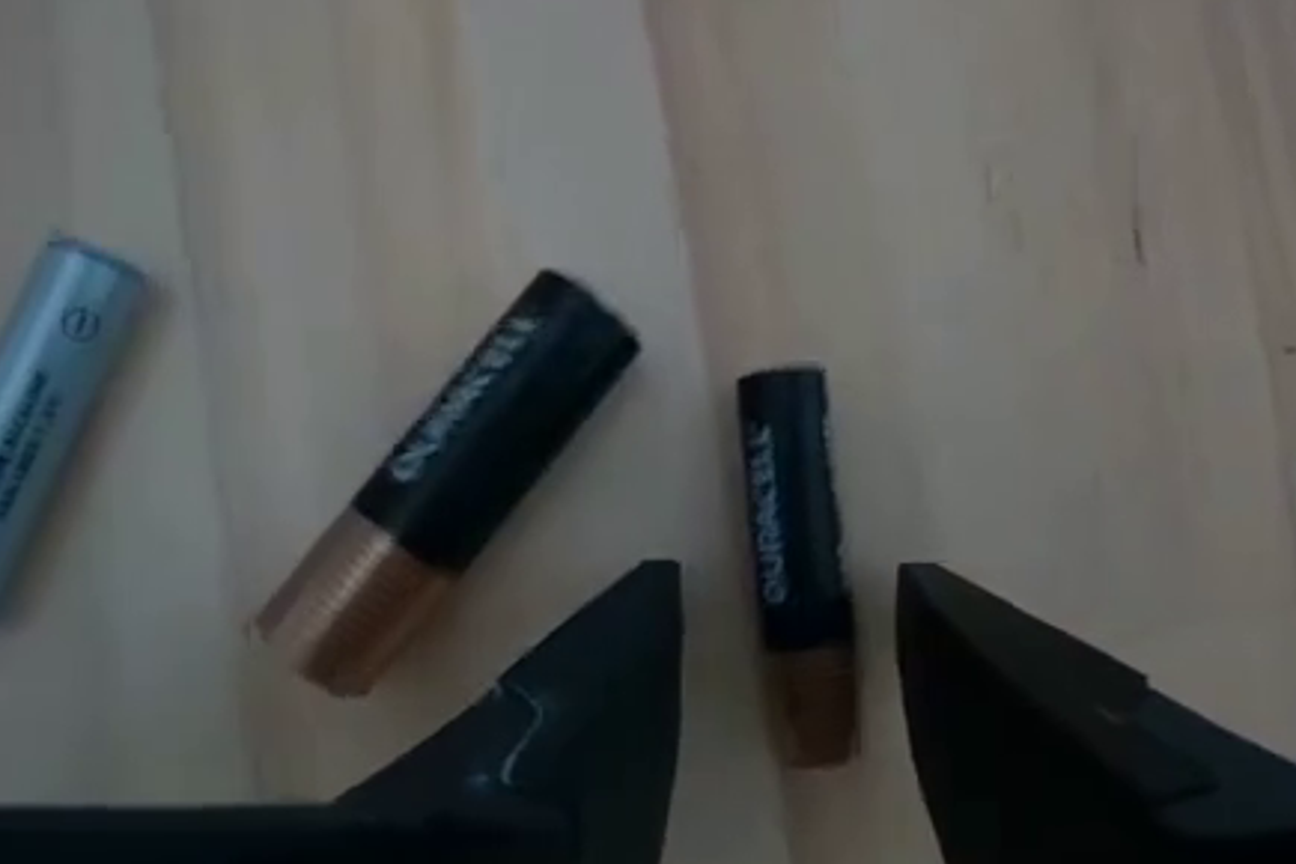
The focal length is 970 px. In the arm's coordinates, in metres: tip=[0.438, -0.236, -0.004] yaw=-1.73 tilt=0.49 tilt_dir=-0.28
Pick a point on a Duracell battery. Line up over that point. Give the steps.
Duracell battery: at (370, 579)
Spot straight below the gripper: (781, 604)
Offset right in the image ≈ -0.043 m
Offset up in the image ≈ 0.003 m
Image right, in the arm's axes = (cos(yaw), sin(yaw)) = (cos(-1.73), sin(-1.73)) = (-0.159, -0.987)
Image up, in the arm's axes = (-sin(yaw), cos(yaw)) = (0.987, -0.159)
Move = offset right × image right + offset up × image up = -0.043 × (-0.159, -0.987) + 0.003 × (0.987, -0.159) = (0.010, 0.042) m
New position = tip + move = (0.438, -0.236) + (0.010, 0.042) = (0.448, -0.194) m
Distance to move = √(0.010² + 0.042²) = 0.043 m
Lined up before moving (within 0.02 m)? 0.043 ≥ 0.02, so no
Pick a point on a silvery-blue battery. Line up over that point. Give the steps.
Silvery-blue battery: at (67, 329)
Spot straight below the gripper: (781, 604)
Offset right in the image ≈ -0.076 m
Offset up in the image ≈ 0.028 m
Image right, in the arm's axes = (cos(yaw), sin(yaw)) = (cos(-1.73), sin(-1.73)) = (-0.159, -0.987)
Image up, in the arm's axes = (-sin(yaw), cos(yaw)) = (0.987, -0.159)
Move = offset right × image right + offset up × image up = -0.076 × (-0.159, -0.987) + 0.028 × (0.987, -0.159) = (0.040, 0.071) m
New position = tip + move = (0.438, -0.236) + (0.040, 0.071) = (0.478, -0.165) m
Distance to move = √(0.040² + 0.071²) = 0.081 m
Lined up before moving (within 0.02 m)? 0.081 ≥ 0.02, so no
